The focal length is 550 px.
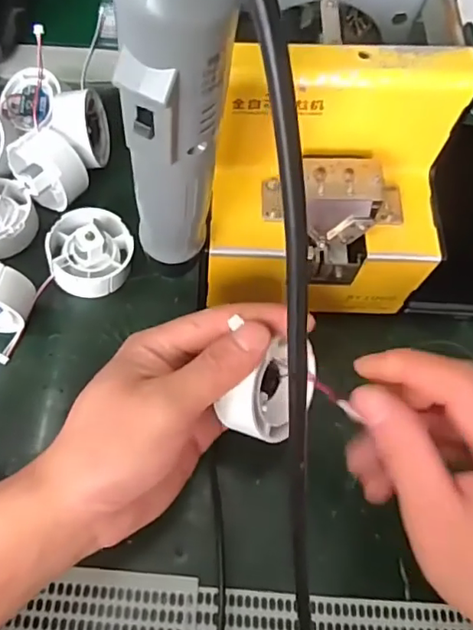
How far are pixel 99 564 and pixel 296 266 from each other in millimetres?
225

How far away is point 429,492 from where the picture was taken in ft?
0.755

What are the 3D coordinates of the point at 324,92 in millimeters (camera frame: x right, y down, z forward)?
(41, -106, 259)

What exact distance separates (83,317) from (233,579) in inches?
6.92

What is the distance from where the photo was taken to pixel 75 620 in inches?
10.91

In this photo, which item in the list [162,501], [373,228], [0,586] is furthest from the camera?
[373,228]

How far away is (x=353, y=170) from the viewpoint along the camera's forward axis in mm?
282

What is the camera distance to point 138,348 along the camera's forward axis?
9.93 inches

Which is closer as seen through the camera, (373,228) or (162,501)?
(162,501)

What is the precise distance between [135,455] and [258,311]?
84mm

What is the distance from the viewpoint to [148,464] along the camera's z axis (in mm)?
230

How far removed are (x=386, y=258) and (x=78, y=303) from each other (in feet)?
0.623

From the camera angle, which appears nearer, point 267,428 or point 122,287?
point 267,428

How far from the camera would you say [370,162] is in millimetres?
285

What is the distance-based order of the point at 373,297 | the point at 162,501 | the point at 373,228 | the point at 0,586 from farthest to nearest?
the point at 373,297 > the point at 373,228 > the point at 162,501 > the point at 0,586

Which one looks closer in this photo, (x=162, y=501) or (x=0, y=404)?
(x=162, y=501)

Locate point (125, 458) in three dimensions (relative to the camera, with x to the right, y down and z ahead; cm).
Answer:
(-4.6, 5.8, 22.5)

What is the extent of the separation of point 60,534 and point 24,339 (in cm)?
14.9

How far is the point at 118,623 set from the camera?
282 mm

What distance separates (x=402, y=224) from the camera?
0.300 metres

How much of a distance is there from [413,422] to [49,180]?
269 mm

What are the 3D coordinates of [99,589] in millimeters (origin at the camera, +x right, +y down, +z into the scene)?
(-71, 140, 284)

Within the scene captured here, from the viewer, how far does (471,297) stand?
36.6 centimetres
